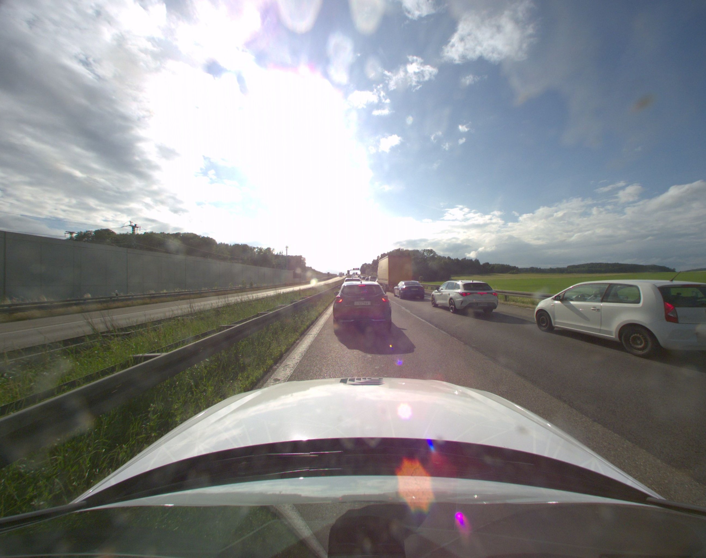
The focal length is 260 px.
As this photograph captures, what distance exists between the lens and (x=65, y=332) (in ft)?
32.3

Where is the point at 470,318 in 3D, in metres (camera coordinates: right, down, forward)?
(4.21, 1.51, 9.87)

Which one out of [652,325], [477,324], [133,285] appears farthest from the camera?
[133,285]

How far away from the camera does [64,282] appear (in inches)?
894

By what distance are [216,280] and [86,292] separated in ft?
76.0

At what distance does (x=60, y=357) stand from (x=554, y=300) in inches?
402

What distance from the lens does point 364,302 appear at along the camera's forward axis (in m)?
7.55

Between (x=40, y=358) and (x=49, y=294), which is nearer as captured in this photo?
(x=40, y=358)

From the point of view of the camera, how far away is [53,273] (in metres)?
21.9

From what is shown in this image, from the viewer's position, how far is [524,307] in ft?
44.1

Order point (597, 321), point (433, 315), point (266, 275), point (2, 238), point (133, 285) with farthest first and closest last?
point (266, 275) > point (133, 285) > point (2, 238) > point (433, 315) > point (597, 321)

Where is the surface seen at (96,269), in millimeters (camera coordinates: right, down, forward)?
(-25322, -726, 25596)

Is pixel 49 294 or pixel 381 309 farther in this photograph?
pixel 49 294

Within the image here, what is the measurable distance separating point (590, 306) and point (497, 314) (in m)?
4.94

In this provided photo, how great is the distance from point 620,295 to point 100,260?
37045 millimetres

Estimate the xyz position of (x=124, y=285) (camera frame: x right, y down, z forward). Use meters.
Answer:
(-25.33, 0.90, 28.67)

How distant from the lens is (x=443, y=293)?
41.8 ft

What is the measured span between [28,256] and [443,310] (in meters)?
30.5

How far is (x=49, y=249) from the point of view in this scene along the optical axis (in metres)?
21.7

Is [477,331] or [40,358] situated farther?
[477,331]

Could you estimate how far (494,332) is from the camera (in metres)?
7.29

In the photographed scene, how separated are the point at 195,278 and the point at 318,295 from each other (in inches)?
1361

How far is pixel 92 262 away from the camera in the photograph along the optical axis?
2525 centimetres
